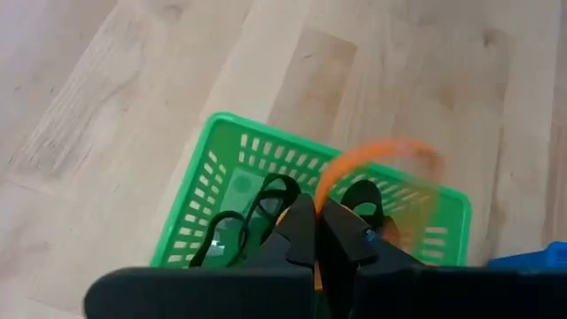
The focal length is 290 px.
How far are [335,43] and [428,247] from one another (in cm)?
17.0

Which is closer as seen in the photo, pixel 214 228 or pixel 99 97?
pixel 214 228

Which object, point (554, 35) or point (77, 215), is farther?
point (554, 35)

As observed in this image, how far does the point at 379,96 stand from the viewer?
0.763 ft

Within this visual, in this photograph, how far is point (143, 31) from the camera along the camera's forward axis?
21.5 cm

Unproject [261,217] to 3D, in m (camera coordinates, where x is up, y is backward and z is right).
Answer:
(-0.035, -0.183, -0.015)

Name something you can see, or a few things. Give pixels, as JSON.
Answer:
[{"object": "orange rubber band", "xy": [361, 154]}]

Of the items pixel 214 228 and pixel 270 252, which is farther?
pixel 214 228

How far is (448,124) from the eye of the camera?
0.774ft

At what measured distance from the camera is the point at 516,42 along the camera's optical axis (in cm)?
27.0

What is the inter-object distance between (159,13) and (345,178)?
0.622 ft

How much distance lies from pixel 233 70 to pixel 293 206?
156 mm

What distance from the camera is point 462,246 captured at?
15.1 centimetres

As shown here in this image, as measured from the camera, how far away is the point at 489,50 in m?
0.262

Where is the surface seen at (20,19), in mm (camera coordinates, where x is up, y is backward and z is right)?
(102, -203, -189)

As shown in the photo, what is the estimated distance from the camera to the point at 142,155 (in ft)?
0.632

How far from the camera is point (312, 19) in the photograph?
0.789 ft

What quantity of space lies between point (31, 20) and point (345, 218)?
26.1cm
